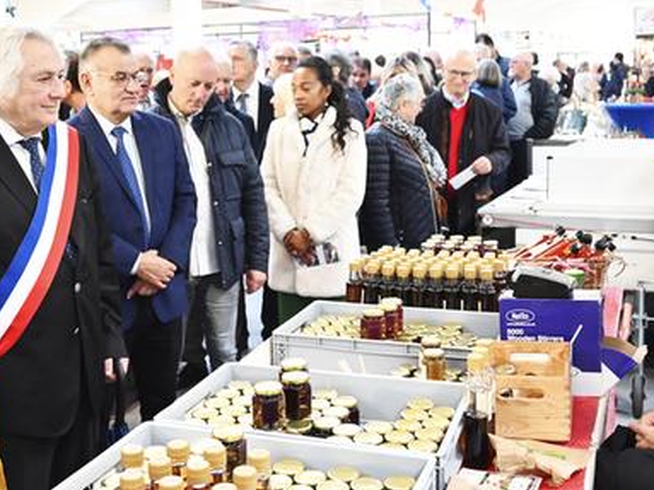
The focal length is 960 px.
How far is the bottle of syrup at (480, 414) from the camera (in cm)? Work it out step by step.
Edge pixels: (480, 345), (477, 468)
Real size ~ 25.7 cm
Size in pixels = sqrt((480 - 477)**2 + (468 - 345)**2) = 123 px
Distance = focal length * real size / size in pixels = 960 * 25.7 / 123 = 200.6 cm
